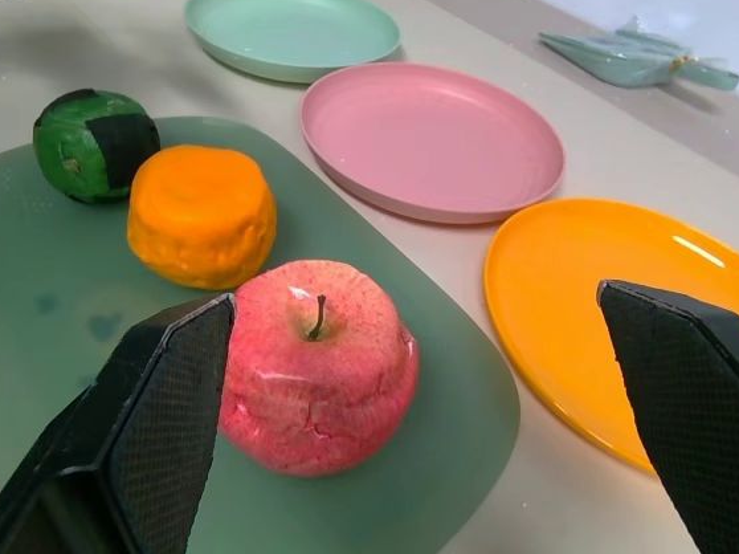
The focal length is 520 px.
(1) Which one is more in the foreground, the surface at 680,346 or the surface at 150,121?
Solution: the surface at 680,346
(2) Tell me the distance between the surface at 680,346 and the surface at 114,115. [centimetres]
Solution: 27.9 cm
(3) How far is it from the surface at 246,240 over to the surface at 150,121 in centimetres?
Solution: 10.6 cm
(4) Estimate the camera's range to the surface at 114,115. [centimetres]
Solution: 26.9 cm
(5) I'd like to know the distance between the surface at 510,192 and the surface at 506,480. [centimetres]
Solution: 20.4 cm
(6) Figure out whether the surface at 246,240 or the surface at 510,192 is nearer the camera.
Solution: the surface at 246,240
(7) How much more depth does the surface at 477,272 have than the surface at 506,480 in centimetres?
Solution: 8.8 cm
